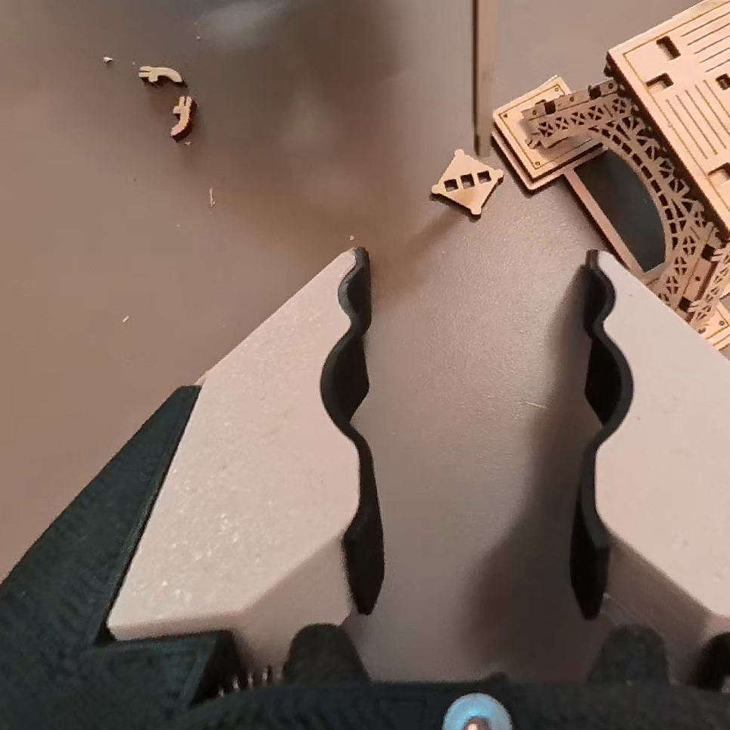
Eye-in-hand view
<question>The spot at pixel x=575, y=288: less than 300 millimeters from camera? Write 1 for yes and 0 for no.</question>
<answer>1</answer>
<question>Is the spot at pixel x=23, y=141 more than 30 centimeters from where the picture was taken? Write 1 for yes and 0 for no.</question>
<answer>0</answer>
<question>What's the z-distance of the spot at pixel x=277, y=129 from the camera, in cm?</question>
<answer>16.7 centimeters</answer>
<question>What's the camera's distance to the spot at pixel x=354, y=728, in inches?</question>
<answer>2.1 inches</answer>
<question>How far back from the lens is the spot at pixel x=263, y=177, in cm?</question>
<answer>16.5 centimeters</answer>
